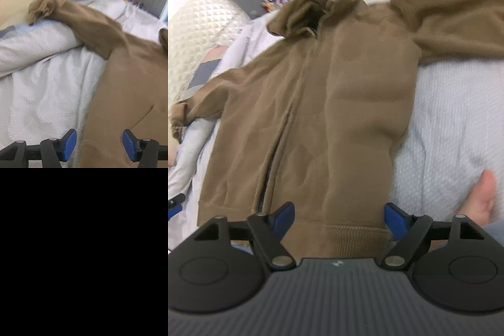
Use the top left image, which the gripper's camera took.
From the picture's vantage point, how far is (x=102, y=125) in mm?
277

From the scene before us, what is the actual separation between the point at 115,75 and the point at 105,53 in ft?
0.396

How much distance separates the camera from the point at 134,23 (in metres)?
0.758

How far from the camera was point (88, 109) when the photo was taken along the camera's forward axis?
12.83 inches

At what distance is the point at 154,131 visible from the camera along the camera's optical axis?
30.6cm

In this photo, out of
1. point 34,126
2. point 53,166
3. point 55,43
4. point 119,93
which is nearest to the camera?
point 53,166

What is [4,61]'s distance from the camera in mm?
339

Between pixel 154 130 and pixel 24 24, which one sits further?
pixel 24 24

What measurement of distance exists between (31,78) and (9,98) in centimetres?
7.8

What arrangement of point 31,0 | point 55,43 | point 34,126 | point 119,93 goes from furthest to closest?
point 31,0, point 55,43, point 119,93, point 34,126

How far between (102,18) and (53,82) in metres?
0.324

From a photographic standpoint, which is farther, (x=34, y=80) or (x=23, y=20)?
(x=23, y=20)

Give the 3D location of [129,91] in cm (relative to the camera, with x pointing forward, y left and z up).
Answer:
(37.7, -11.6, -1.7)

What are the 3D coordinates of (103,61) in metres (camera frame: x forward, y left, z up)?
(0.470, -0.058, 0.072)

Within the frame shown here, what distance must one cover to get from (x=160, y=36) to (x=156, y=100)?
35.0 centimetres

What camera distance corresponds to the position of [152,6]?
1.308 meters

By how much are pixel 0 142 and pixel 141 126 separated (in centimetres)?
29.9

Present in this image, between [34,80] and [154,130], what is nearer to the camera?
[154,130]

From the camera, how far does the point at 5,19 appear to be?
17.66 inches

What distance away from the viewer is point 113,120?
0.967 ft

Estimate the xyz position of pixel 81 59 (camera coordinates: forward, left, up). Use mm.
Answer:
(440, 9, 71)

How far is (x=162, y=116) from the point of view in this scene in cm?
34.1

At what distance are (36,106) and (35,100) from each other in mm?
17
